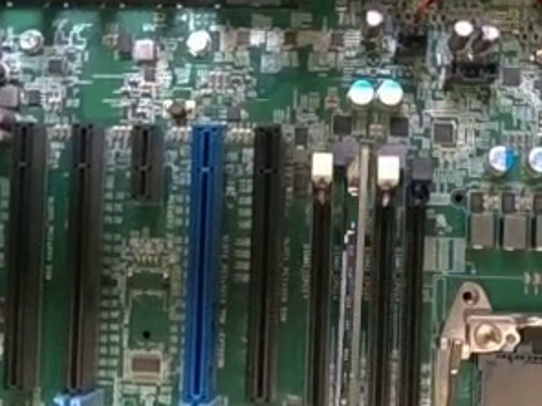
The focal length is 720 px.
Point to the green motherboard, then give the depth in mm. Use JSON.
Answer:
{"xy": [160, 311], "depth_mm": 244}

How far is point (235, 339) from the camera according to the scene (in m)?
0.241

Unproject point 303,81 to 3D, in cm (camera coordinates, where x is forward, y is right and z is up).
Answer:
(24.7, 1.1, 4.1)

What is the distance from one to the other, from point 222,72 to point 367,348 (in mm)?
105

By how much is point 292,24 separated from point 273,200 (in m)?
0.061

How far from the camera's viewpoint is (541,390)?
0.230 m

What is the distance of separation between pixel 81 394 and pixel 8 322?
0.034m

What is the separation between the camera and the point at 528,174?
23.7 centimetres

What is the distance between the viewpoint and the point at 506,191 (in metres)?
0.238

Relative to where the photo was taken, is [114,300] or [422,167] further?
[114,300]

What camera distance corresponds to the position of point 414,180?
22.2 centimetres

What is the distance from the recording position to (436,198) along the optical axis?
240 mm

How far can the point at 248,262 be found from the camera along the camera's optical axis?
0.793 feet

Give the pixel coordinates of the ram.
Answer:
(354, 348)

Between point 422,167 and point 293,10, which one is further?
point 293,10

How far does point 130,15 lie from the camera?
25.4 cm

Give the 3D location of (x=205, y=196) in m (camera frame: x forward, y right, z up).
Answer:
(0.236, -0.021, 0.002)

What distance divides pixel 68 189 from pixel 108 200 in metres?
0.014
